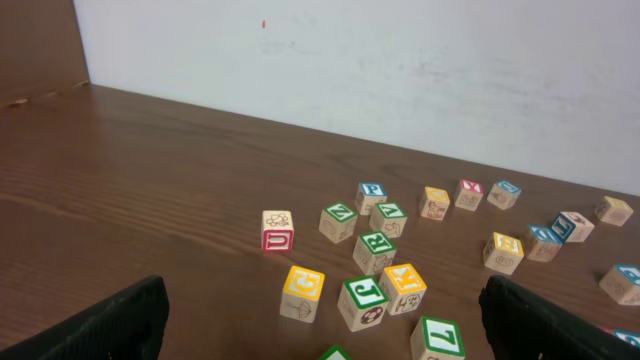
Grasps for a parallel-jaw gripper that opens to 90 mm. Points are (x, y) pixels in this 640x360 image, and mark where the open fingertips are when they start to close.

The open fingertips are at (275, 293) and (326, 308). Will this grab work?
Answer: Yes

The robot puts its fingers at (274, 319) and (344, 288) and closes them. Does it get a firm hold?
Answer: No

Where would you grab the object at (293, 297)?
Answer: [[272, 292], [330, 309]]

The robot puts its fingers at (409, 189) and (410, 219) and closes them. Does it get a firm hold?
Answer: No

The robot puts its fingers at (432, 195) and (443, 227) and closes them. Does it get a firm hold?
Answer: Yes

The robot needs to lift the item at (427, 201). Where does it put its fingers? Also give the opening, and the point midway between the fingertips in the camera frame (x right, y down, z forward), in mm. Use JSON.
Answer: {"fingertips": [[412, 205], [450, 213]], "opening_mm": 52, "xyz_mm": [146, 38, 434]}

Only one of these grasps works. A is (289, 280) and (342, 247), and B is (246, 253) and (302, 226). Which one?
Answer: B

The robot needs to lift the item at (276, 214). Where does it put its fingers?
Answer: [[250, 237], [299, 237]]

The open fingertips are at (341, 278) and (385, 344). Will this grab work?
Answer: Yes

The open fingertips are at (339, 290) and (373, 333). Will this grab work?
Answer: Yes

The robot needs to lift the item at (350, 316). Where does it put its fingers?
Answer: [[346, 274], [375, 351]]

